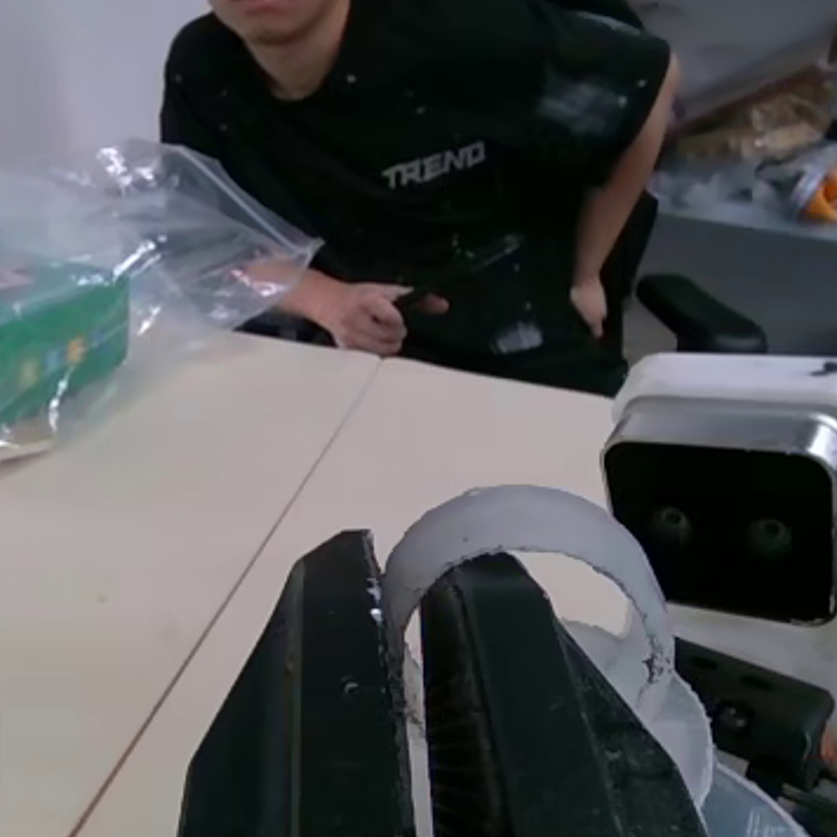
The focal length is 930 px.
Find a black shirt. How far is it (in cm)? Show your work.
Pixel: (461, 128)
Opposite edges: (164, 94), (584, 200)
Size in the image = √((584 − 164)² + (200 − 94)²) = 433 px
Real size ≈ 46.6 cm
Depth = focal length × real size / size in the image = 930 × 46.6 / 433 = 100.1 cm
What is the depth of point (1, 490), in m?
0.536
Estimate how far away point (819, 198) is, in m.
1.314
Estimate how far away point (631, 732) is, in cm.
6.9
